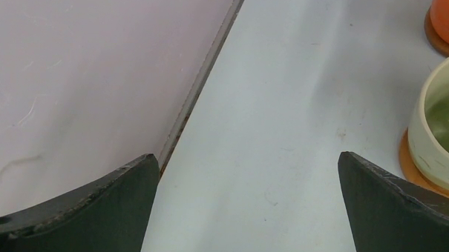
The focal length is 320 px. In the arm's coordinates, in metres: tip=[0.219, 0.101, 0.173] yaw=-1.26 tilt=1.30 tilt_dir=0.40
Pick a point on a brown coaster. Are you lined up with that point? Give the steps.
Brown coaster: pixel (438, 44)
Going straight down, the gripper lands at: (306, 209)
Gap right in the image: about 0.139 m
Gap up in the image: about 0.144 m
Image right, in the arm's axes = (cos(yaw), sin(yaw)) = (cos(-1.26), sin(-1.26)) = (0.306, -0.952)
Image up, in the arm's axes = (-sin(yaw), cos(yaw)) = (0.952, 0.306)
Move = gap right * image right + gap up * image up = 0.139 * (0.306, -0.952) + 0.144 * (0.952, 0.306) = (0.180, -0.088) m
Goal = tip + move = (0.219, 0.101) + (0.180, -0.088) = (0.399, 0.013) m
Length of the move = sqrt(0.180^2 + (-0.088)^2) = 0.200 m
Lined up (within 0.02 m)? 0.200 >= 0.02, so no
